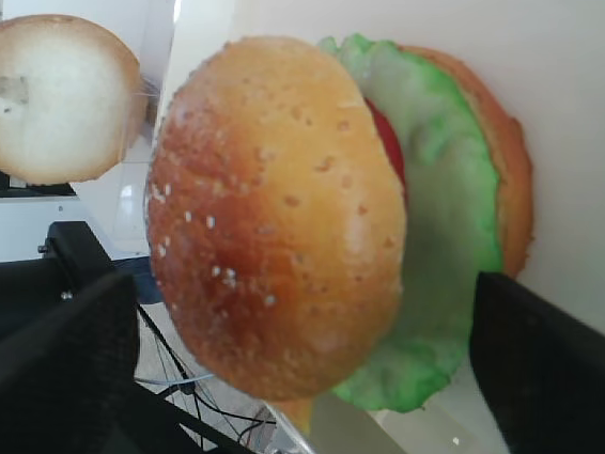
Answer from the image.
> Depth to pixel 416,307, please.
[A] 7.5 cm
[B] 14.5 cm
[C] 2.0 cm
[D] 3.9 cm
[B]
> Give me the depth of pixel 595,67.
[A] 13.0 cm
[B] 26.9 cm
[A]
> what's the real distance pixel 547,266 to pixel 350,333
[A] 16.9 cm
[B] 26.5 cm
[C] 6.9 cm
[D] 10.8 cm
[C]
